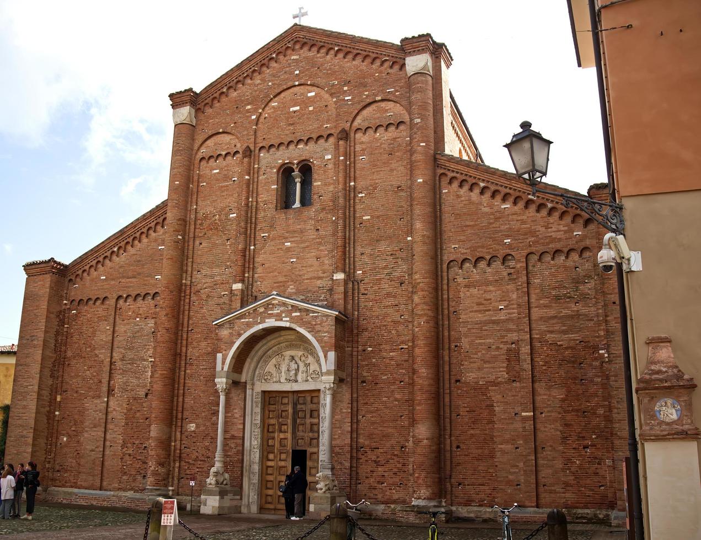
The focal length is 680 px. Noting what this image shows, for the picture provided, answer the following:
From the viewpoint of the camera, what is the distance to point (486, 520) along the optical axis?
45.8ft

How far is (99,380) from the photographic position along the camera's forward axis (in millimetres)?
18469

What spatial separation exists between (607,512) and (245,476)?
8.00 metres

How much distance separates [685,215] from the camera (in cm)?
873

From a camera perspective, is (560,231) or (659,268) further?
(560,231)

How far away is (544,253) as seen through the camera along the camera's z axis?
14875mm

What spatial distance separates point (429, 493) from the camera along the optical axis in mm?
14133

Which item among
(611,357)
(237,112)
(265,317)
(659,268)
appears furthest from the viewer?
(237,112)

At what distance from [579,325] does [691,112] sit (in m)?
6.24

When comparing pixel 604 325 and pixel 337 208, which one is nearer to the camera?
pixel 604 325

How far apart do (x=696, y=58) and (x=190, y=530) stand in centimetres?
1010

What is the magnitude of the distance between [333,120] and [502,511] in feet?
36.8

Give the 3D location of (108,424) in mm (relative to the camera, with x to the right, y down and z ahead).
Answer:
(-6347, 4056, 17953)

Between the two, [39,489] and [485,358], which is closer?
[485,358]

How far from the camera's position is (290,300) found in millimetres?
15992

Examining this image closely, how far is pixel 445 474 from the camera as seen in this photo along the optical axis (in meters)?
14.6

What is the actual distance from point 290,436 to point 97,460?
5475mm

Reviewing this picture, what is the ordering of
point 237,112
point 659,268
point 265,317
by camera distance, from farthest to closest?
point 237,112
point 265,317
point 659,268

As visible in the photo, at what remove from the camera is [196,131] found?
1961 cm

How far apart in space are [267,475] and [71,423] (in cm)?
604

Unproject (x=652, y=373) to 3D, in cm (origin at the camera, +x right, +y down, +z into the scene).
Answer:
(368, 126, 834)

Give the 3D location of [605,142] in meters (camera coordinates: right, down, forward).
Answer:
(4.08, -2.03, 10.95)

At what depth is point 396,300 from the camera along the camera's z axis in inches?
624
